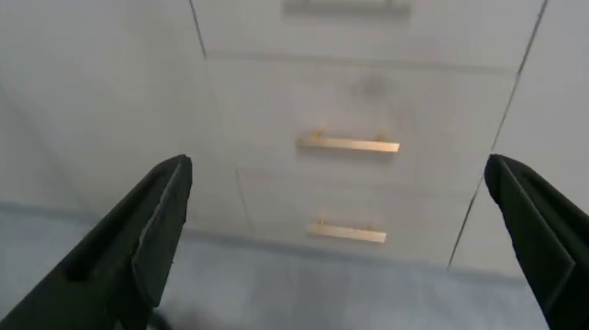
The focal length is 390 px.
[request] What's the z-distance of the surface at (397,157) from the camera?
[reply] 61.7cm from the camera.
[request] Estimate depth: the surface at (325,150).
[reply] Roughly 64.1cm from the viewpoint.
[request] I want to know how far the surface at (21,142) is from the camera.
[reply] About 81.4cm from the camera.
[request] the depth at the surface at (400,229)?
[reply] 75.5cm, roughly.
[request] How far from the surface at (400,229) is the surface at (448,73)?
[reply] I get 35.6cm.
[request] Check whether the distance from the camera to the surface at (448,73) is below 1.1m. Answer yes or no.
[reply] Yes.
